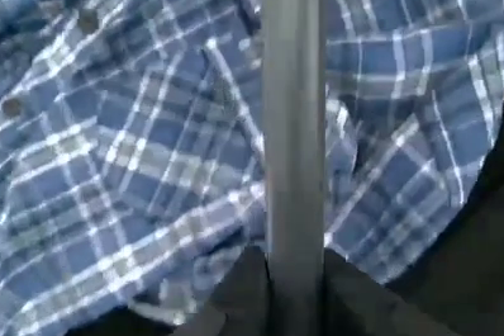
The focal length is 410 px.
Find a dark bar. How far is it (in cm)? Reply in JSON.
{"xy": [293, 251], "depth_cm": 8.5}
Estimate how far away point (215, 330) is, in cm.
6.3
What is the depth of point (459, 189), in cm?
25.2
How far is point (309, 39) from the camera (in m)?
0.079
